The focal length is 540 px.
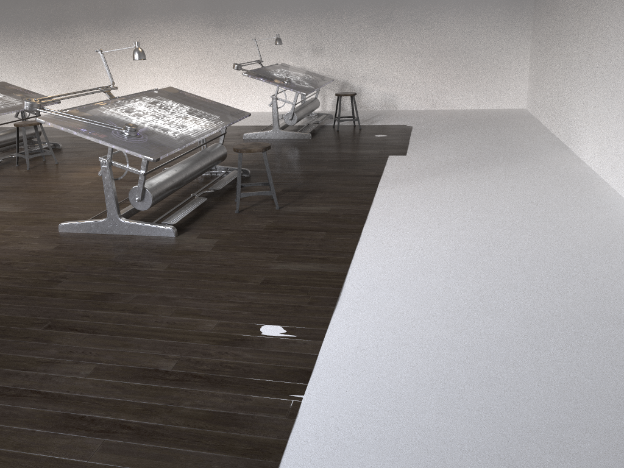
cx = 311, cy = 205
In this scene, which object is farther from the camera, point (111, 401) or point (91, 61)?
point (91, 61)

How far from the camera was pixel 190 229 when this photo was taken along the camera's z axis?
412 cm

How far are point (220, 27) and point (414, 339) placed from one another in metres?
8.53

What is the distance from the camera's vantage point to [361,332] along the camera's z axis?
103 inches

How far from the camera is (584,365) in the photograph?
2.30m

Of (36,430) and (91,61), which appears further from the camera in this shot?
(91,61)

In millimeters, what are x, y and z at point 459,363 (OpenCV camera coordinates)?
(641, 687, 2350)

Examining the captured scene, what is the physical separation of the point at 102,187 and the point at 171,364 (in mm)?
3438

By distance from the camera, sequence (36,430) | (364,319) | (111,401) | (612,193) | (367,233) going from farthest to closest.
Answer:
(612,193) → (367,233) → (364,319) → (111,401) → (36,430)

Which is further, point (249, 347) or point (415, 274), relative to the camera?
point (415, 274)

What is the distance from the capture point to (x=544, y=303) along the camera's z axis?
2815 millimetres

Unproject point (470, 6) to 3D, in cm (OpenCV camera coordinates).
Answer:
(259, -327, 885)

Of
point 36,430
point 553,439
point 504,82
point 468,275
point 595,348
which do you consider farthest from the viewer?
point 504,82

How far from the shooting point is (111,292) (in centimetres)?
314

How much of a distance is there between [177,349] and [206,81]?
27.4 ft

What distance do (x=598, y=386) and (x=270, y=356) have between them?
1.37 m

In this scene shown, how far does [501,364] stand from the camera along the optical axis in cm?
233

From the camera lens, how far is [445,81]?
930cm

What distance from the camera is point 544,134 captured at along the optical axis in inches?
274

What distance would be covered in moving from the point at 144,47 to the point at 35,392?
29.7 feet

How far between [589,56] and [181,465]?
5.45 m

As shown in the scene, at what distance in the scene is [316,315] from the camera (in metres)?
2.80

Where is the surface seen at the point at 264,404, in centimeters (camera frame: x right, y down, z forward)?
(-19, 79, 215)
